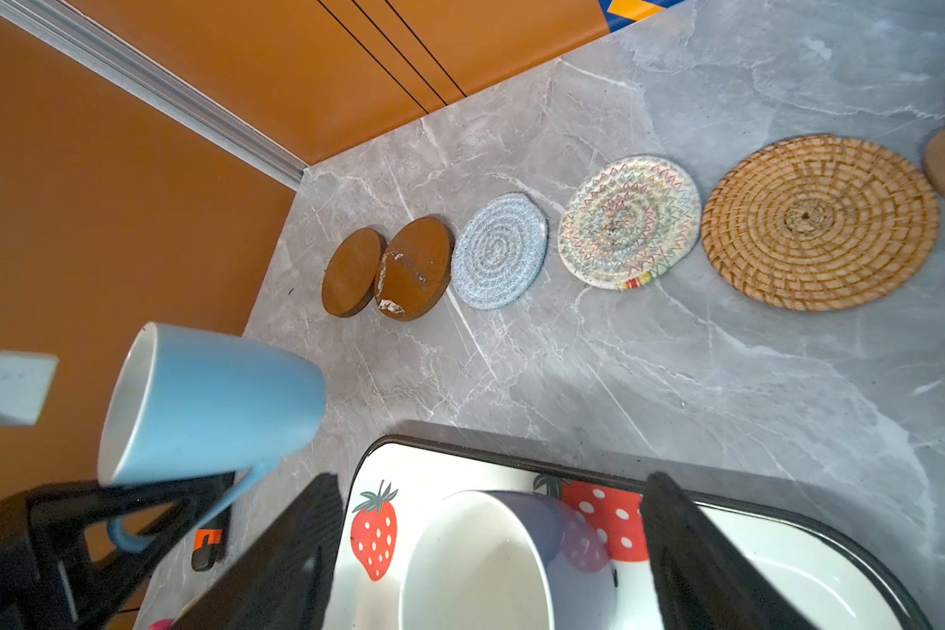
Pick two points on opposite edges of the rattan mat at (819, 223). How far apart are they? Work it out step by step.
Physical size ~ 10.6 cm
Opposite edges: (813, 134), (826, 310)
Size in pixels = sqrt((826 - 813)**2 + (310 - 134)**2) = 176 px
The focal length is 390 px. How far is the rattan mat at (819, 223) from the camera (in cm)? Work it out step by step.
Distance = focal length * physical size / size in pixels = 390 * 10.6 / 176 = 23.5 cm
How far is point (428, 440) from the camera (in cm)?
33.4
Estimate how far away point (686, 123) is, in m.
0.306
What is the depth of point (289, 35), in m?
0.498
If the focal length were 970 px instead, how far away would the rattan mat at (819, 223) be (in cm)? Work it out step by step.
Distance = focal length * physical size / size in pixels = 970 * 10.6 / 176 = 58.4 cm
